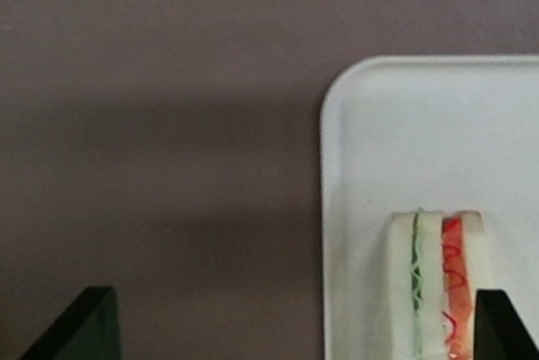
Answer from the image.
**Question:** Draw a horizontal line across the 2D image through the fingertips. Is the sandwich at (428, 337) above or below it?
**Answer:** Below.

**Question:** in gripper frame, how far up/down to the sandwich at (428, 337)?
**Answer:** Down 75 mm.

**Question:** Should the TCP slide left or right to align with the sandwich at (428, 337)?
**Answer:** right

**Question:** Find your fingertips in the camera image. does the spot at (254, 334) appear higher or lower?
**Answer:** Lower.

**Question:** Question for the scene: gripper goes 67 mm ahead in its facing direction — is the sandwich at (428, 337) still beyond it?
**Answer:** Yes.

